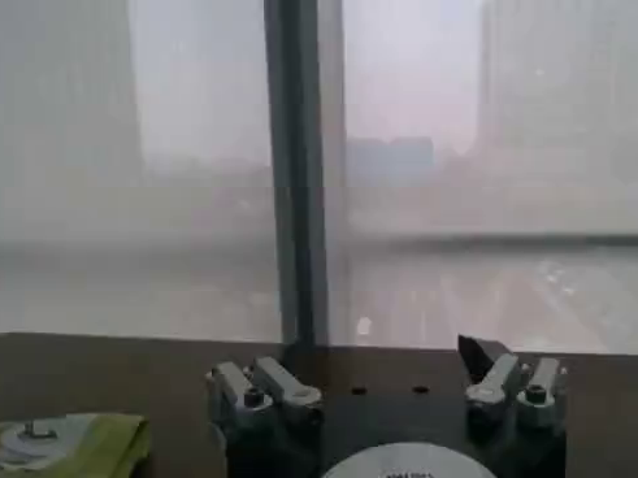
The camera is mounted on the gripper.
[request] From where this photo was taken, how far away is the shirt at (x=65, y=443)? Answer in a sentence.
[reply] I'd say 43.3 cm.
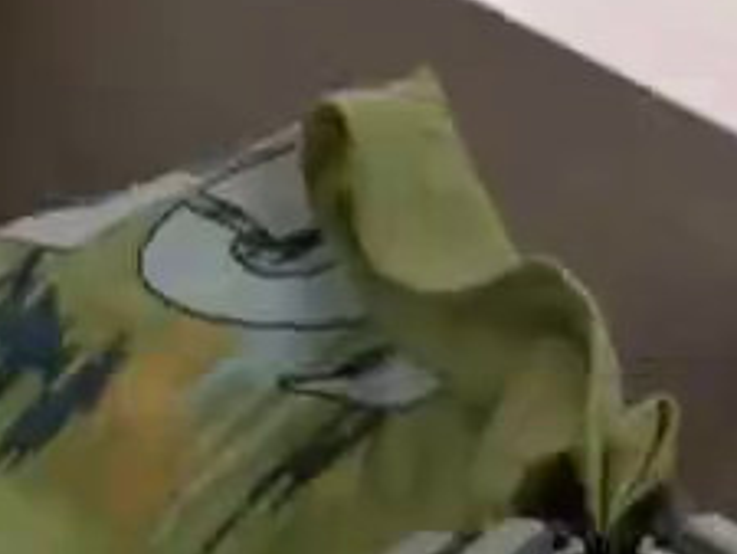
[request] From where this photo was taken, how far away is the spot at pixel (x=1, y=54)? Answer in a sentence.
[reply] I'd say 39.1 cm.
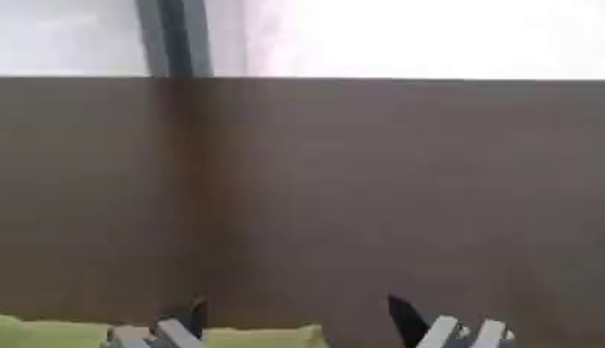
[request] From where this photo was taken, how far away is the spot at pixel (x=312, y=130)? Answer in a sentence.
[reply] I'd say 53.1 cm.
